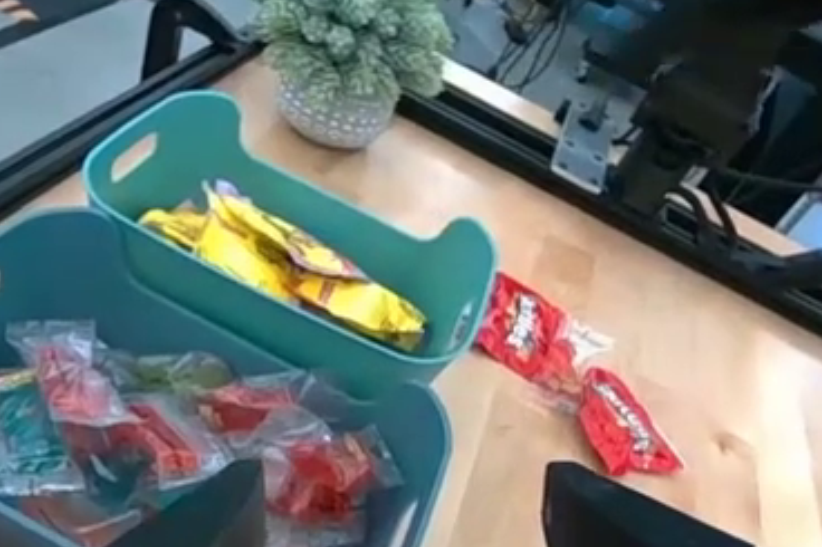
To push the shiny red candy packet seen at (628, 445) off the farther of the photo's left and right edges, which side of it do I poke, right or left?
Right
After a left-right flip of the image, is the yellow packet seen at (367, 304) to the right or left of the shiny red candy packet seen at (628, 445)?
Right
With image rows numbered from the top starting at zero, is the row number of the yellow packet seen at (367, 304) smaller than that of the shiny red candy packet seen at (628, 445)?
Yes
